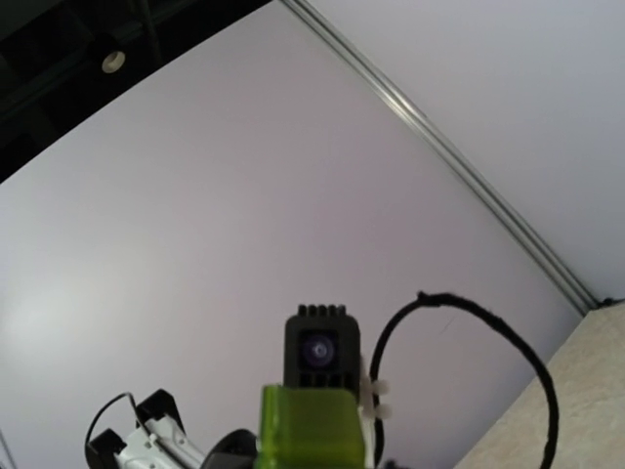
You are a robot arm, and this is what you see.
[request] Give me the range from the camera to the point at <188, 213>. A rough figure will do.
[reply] 89 cm
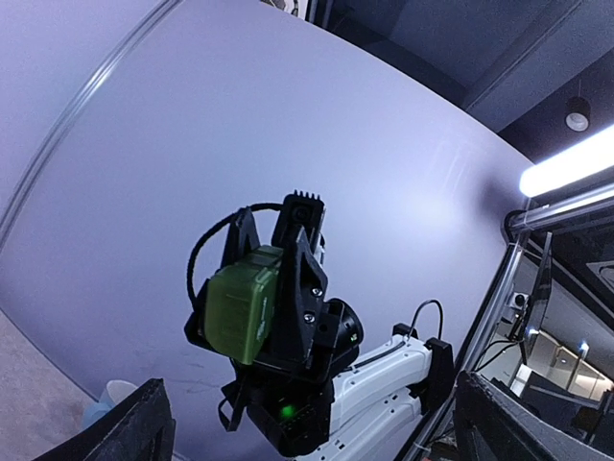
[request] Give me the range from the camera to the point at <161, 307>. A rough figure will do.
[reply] 59 cm
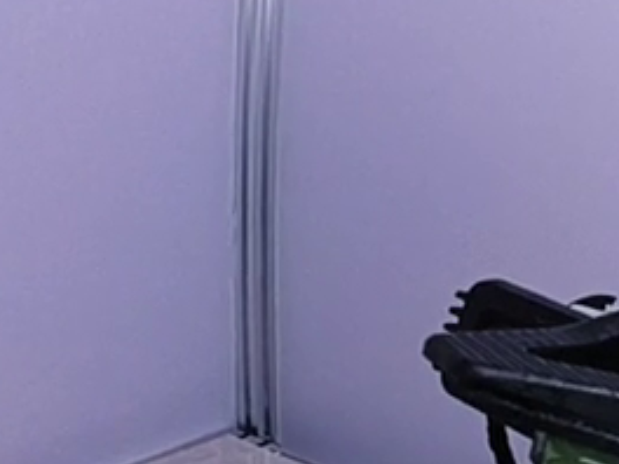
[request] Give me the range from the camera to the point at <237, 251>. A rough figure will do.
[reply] 84 cm
